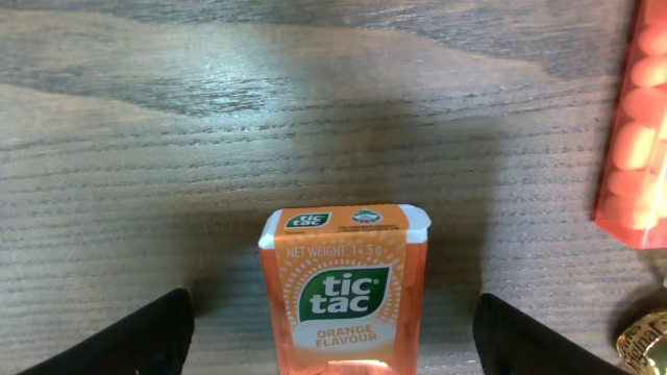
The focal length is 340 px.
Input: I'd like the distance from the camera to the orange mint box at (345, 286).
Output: 8.0 cm
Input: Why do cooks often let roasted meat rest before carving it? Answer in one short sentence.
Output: Resting helps the meat keep more of its juices when it is cut.
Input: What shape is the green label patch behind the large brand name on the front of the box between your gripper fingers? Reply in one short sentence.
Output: It is roughly a four-sided leaf shape with some rounded corners.
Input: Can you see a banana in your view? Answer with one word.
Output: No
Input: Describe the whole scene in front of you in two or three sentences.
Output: An orange Tic Tac box with a white top edge is on a wood-grained surface, between the two dark tips of my gripper. At the right edge there is part of a clear red container filled with small rounded pieces, and below it part of a shiny gold object.
